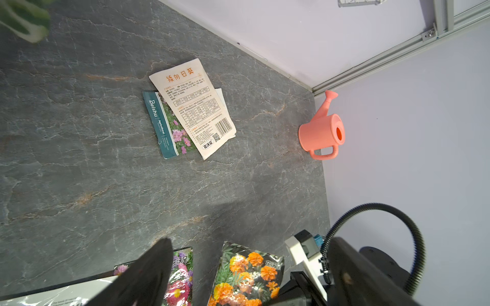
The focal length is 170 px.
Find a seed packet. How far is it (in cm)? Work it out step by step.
Location: (250, 271)
Edges: (216, 273), (278, 290)
Size in pixels = √((278 − 216)² + (290 − 273)²) = 64 px
Actual size ≈ 9.9 cm
Distance from the camera = focal length × actual size / size in pixels = 170 × 9.9 / 64 = 26.3 cm
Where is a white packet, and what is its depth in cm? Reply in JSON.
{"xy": [182, 84], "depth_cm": 34.1}
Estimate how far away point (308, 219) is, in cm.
55.6
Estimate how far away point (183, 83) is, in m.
0.342
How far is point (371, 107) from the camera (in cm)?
62.6
